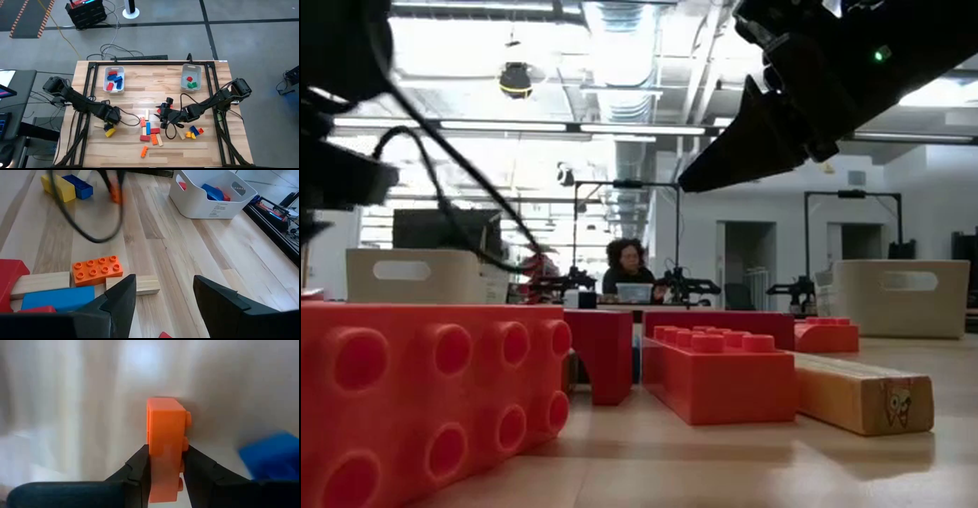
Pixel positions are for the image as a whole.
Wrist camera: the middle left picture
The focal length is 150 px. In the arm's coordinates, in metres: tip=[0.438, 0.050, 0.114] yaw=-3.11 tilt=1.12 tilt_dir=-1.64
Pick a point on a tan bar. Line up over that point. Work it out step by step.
Tan bar: pixel (147, 283)
Where the gripper would land: (141, 330)
Error right in the picture ≈ 0.004 m
Error up in the picture ≈ 0.058 m
Picture right, in the arm's axes = (cos(yaw), sin(yaw)) = (cos(-3.11), sin(-3.11)) = (-1.000, -0.032)
Picture up, in the arm's axes = (-sin(yaw), cos(yaw)) = (0.032, -1.000)
Move = error right · picture right + error up · picture up = 0.004 · (-1.000, -0.032) + 0.058 · (0.032, -1.000) = (-0.002, -0.058) m
New position = tip + move = (0.438, 0.050) + (-0.002, -0.058) = (0.436, -0.008) m
Distance to move = √((-0.002)² + (-0.058)²) = 0.058 m
Already lined up (within 0.02 m)? 0.058 ≥ 0.02, so no
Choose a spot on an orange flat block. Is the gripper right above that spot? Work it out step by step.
Orange flat block: pixel (97, 268)
Where the gripper would land: (141, 330)
Error right in the picture ≈ -0.069 m
Error up in the picture ≈ 0.067 m
Picture right, in the arm's axes = (cos(yaw), sin(yaw)) = (cos(-3.11), sin(-3.11)) = (-1.000, -0.032)
Picture up, in the arm's axes = (-sin(yaw), cos(yaw)) = (0.032, -1.000)
Move = error right · picture right + error up · picture up = -0.069 · (-1.000, -0.032) + 0.067 · (0.032, -1.000) = (0.071, -0.065) m
New position = tip + move = (0.438, 0.050) + (0.071, -0.065) = (0.509, -0.015) m
Distance to move = √(0.071² + (-0.065)²) = 0.096 m
Lined up (within 0.02 m)? 0.096 ≥ 0.02, so no
